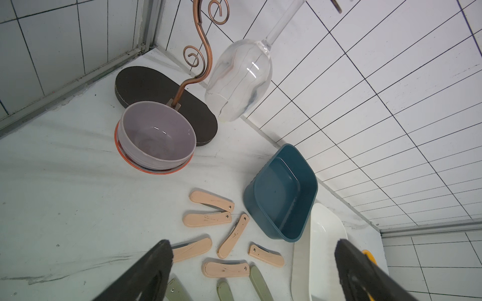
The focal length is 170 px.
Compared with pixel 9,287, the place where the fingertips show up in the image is higher.
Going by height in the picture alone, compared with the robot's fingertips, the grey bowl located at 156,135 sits higher.
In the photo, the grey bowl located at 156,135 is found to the left of the gripper.
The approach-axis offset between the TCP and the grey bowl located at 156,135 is 0.22 m.
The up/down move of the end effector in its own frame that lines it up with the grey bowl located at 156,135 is 0.03 m down.
